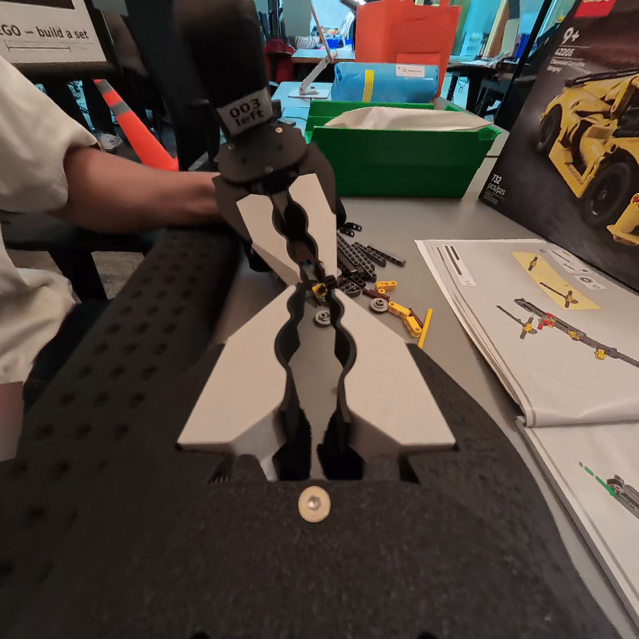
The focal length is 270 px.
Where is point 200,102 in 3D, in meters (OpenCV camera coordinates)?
(-0.425, -0.778, 0.960)

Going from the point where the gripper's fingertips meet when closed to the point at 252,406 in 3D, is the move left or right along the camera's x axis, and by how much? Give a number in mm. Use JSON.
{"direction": "left", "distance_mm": 17}

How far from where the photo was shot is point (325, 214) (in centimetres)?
19.4

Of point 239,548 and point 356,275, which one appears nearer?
point 239,548

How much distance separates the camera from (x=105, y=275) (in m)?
1.39

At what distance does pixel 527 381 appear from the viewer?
0.21 m

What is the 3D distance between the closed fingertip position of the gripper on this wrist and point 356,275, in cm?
16.6

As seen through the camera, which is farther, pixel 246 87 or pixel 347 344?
pixel 246 87

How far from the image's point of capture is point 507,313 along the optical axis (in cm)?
27.9

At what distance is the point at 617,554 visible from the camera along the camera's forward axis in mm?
148

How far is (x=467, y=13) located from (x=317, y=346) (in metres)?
6.93

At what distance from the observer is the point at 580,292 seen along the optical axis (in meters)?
0.30

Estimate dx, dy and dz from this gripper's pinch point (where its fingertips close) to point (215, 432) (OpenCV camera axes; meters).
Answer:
(-0.025, 0.043, -0.086)

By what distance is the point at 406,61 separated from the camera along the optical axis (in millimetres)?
1036

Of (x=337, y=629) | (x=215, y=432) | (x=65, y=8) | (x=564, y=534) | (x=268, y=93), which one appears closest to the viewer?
(x=337, y=629)

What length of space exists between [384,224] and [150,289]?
0.32m

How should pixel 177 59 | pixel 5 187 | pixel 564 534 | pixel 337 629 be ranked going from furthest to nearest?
pixel 177 59
pixel 5 187
pixel 564 534
pixel 337 629

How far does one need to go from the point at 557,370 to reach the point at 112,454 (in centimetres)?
32.9

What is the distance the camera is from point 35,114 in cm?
27.5

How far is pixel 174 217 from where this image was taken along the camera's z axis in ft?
1.09

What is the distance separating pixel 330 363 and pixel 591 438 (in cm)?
19.6

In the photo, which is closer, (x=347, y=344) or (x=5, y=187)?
(x=347, y=344)

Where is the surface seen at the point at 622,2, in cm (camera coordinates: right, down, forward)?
(31.5, -32.9, 27.8)

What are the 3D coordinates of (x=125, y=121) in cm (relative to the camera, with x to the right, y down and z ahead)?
(-134.9, -137.6, 186.2)

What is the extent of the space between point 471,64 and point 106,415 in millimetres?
1766

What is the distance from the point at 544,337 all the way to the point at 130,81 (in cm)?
366.6

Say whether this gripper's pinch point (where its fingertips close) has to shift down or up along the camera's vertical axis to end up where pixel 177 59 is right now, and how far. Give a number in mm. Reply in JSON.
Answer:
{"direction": "up", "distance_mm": 1000}
